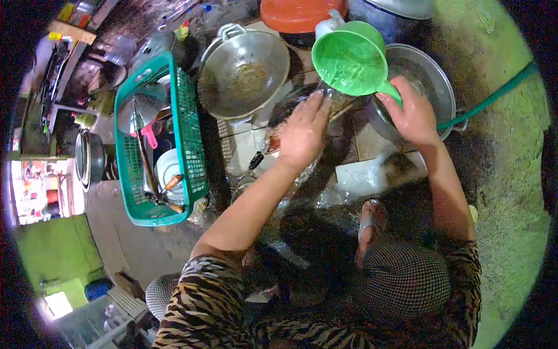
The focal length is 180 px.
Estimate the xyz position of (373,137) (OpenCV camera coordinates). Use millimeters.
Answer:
(353, -129, 631)

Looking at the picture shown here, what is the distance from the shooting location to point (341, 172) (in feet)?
2.205

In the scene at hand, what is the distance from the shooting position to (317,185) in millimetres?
692

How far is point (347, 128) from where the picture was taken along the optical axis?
0.653 metres

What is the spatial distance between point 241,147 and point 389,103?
601 millimetres

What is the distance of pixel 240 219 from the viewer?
30.3cm

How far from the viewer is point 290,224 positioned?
0.661 meters

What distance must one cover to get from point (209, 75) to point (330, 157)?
61.3 cm

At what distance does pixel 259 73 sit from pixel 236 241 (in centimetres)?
65.7

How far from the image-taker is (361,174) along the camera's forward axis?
0.648 metres

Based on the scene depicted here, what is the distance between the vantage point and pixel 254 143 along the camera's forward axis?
0.734m

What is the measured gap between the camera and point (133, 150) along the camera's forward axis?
0.586 m

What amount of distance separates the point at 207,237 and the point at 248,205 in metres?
0.100

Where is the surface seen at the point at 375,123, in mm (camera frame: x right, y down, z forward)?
(364, -183, 623)

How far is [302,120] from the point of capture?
0.335 m

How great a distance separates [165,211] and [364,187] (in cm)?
77.7

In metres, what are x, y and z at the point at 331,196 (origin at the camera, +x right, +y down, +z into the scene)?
(0.187, 0.102, 0.677)
